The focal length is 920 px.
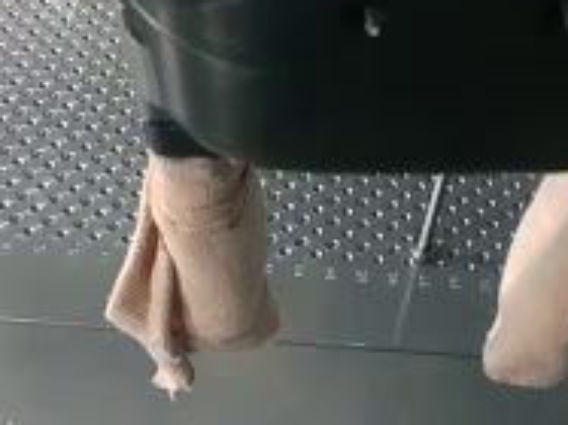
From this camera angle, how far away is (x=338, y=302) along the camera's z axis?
0.548 metres

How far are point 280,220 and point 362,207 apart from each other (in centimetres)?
5.6

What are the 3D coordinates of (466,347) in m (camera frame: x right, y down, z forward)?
(0.106, 0.079, 0.530)

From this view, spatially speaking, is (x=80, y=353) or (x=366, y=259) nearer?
(x=80, y=353)

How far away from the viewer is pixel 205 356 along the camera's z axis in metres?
0.519

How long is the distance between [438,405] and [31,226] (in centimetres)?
27.6

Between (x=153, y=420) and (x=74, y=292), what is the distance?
0.336 feet

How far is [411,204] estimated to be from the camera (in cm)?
61.2

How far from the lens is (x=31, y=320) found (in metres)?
0.536

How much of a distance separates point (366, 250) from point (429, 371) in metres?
0.096

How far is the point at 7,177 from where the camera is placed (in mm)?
619

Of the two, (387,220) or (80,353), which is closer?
(80,353)

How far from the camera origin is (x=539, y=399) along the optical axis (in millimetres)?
509

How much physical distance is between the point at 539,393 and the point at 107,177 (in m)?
0.312

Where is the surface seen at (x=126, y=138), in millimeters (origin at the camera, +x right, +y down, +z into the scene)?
(-110, -52, 655)

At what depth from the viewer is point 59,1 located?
2.490 ft

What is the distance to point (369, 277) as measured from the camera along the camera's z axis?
1.848 feet

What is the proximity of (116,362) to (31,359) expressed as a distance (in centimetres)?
4.7

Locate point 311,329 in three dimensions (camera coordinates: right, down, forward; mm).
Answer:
(16, 68, 533)

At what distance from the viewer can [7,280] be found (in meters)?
0.556
